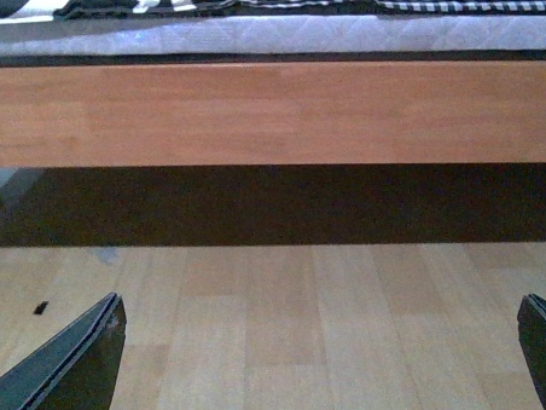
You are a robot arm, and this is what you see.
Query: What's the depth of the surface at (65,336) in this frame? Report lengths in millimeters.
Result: 86 mm from the camera.
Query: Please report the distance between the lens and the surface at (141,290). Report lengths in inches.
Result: I'd estimate 36.4 in.
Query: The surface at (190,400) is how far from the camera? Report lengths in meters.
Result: 0.713 m, roughly.
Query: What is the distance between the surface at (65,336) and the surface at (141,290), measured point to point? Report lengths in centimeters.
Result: Looks like 87.6 cm.
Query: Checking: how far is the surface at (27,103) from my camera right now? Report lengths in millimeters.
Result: It's 732 mm away.
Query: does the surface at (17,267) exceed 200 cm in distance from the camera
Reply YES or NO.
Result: NO.
